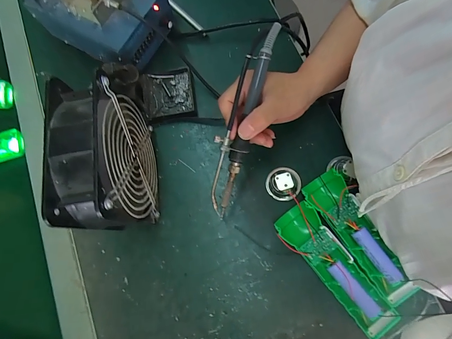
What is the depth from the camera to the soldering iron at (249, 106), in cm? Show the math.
Opposite edges: (273, 23), (221, 219)
Physical size parallel to the image plane ≈ 21.7 cm
Size in pixels = √((273 − 221)² + (219 − 23)²) = 203 px
Focal length ≈ 270 px
Distance from the camera = focal length × physical size / size in pixels = 270 × 21.7 / 203 = 28.9 cm
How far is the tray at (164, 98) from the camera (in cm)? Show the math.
Opposite edges: (142, 99), (194, 91)
Physical size parallel to the image plane ≈ 7.9 cm
Size in pixels = √((194 − 142)² + (99 − 91)²) = 53 px
Distance from the camera = focal length × physical size / size in pixels = 270 × 7.9 / 53 = 40.2 cm
